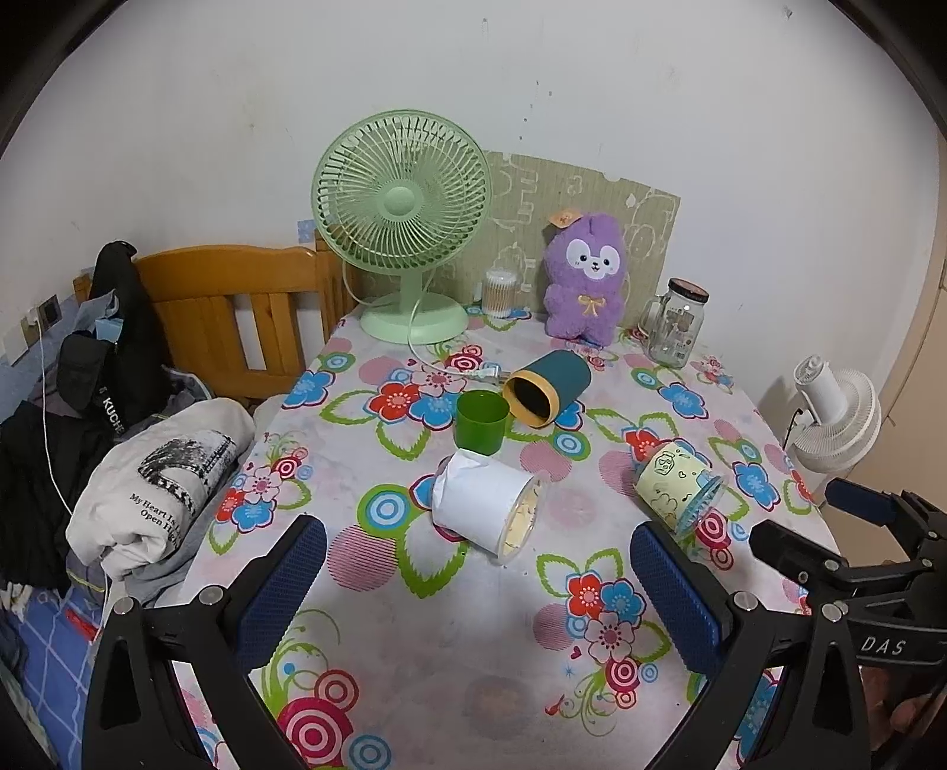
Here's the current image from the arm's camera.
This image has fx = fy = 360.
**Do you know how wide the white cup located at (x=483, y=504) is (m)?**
Close to 0.063 metres.

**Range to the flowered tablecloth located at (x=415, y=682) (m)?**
Somewhere near 0.190 metres.

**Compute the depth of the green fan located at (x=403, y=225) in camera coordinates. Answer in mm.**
It's roughly 380 millimetres from the lens.

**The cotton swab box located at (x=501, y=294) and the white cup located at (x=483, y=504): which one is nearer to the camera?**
That's the white cup.

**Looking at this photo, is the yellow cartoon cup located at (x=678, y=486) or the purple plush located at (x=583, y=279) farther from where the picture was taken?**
The purple plush is further.

